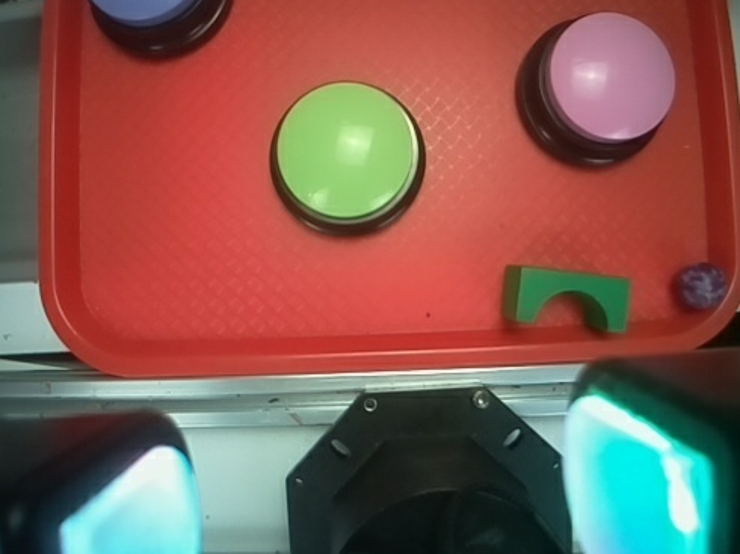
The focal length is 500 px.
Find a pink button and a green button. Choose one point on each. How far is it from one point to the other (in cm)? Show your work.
Pink button: pixel (609, 79), depth ≈ 26.5 cm
Green button: pixel (346, 153), depth ≈ 26.1 cm
Offset in the image plane ≈ 14.8 cm
Depth offset = 26.5 − 26.1 = 0.4 cm
Straight-line distance = √(offset in the image plane² + depth offset²) = √(14.8² + 0.4²) = 14.8 cm
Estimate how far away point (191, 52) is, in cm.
29.9
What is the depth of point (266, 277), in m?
0.29
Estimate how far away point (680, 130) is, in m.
0.30
